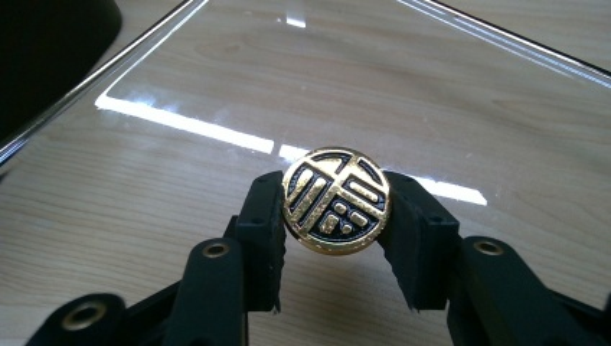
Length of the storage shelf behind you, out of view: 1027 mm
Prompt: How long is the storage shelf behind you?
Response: The storage shelf behind me is 1027 mm long.

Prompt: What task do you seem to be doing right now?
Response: Gripping a small round object

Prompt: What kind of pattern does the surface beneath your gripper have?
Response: Wood grain

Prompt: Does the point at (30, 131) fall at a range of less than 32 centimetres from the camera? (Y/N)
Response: Y.

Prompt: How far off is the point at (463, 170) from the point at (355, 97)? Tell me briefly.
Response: Roughly 6.9 centimetres in a straight line.

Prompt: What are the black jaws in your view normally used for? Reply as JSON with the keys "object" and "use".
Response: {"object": "gripper jaws", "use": "grasping and holding objects"}

